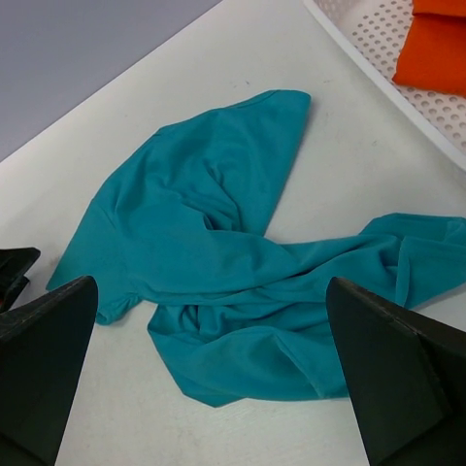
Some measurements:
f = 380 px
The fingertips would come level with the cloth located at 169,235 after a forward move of 8 inches.
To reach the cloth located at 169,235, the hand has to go left.
